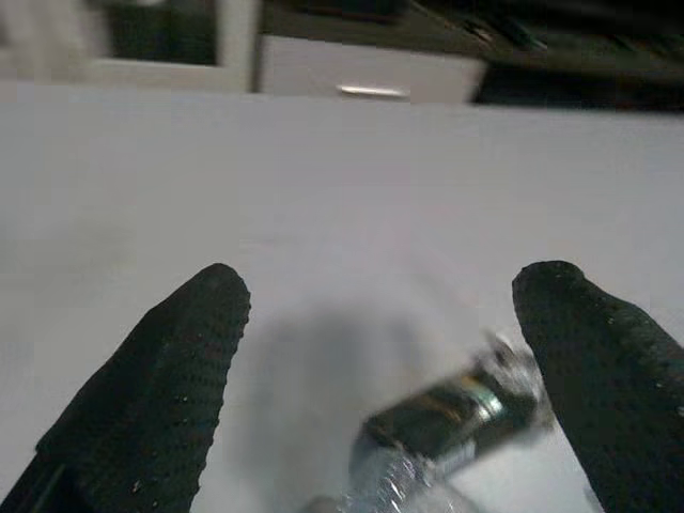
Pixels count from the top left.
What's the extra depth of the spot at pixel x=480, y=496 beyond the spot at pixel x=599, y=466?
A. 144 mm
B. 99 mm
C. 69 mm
A
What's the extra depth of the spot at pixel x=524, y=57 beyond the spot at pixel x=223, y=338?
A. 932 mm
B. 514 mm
A
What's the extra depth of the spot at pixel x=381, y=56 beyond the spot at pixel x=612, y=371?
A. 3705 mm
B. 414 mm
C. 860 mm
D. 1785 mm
C
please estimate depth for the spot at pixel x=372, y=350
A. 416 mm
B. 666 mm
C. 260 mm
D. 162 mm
C
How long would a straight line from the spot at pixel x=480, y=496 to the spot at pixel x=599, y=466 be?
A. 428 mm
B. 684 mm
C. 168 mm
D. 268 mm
C
